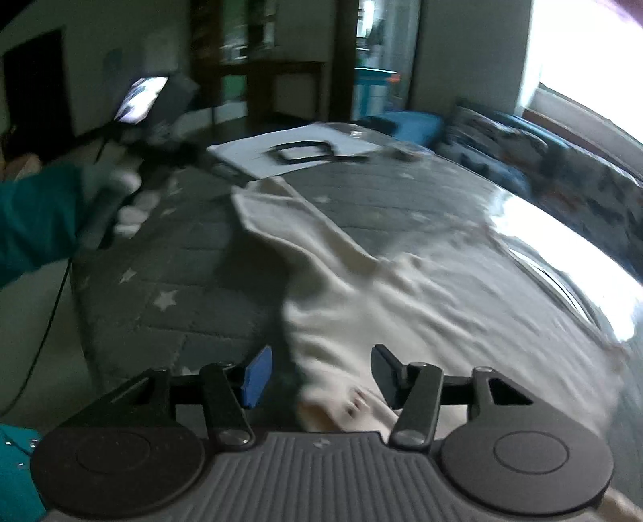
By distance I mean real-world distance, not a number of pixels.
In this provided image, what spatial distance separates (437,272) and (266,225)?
19.2cm

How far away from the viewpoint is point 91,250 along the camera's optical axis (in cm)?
28.4

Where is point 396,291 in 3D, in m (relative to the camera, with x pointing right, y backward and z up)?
(0.068, -0.265, -0.012)

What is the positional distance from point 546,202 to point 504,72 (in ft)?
2.90

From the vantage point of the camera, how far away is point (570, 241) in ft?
1.26

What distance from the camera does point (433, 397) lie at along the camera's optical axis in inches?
2.85

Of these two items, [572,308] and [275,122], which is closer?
[572,308]

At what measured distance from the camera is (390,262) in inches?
10.89

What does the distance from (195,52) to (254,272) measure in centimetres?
444.3

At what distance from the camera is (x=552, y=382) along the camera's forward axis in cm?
19.9

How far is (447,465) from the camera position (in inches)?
1.77

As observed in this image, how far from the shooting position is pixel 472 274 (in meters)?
0.30

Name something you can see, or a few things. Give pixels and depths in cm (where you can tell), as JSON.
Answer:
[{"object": "cream garment", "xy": [402, 289], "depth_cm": 27.0}, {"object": "teal sleeve", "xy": [36, 225]}]

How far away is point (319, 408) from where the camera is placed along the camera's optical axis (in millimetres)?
159

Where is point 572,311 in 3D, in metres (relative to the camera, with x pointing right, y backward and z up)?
(0.302, -0.263, -0.040)

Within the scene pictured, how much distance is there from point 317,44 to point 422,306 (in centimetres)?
278.4

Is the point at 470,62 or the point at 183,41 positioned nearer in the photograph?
the point at 470,62

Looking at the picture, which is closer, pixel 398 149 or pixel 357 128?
pixel 398 149
